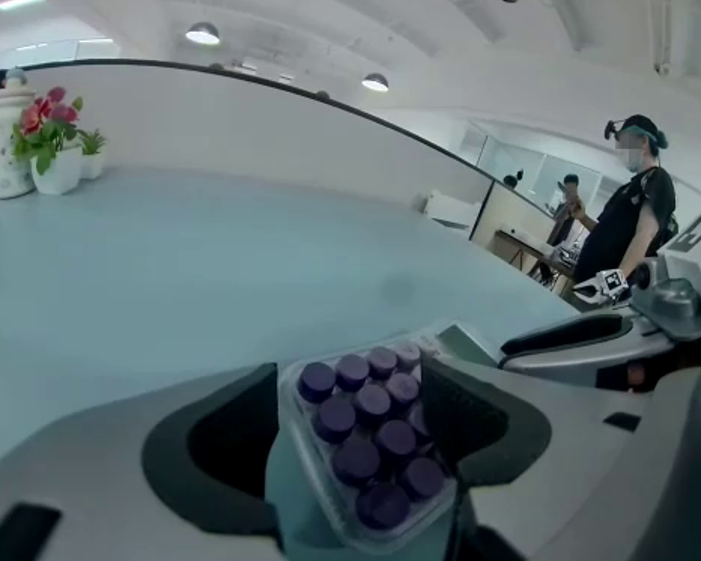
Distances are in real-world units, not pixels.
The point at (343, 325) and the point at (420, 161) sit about 0.722 meters from each other.
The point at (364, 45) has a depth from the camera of 3.286 meters.
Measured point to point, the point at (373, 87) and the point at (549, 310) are 4.617 meters apart.
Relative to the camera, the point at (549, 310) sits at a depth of 0.364 meters.
